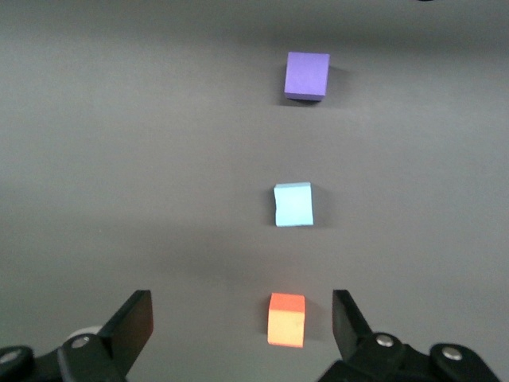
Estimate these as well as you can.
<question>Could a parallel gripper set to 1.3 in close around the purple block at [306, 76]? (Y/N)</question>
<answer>N.</answer>
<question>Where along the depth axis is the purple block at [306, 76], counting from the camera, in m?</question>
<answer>Roughly 0.472 m.</answer>
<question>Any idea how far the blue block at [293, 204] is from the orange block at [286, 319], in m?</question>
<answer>They're about 0.199 m apart.</answer>
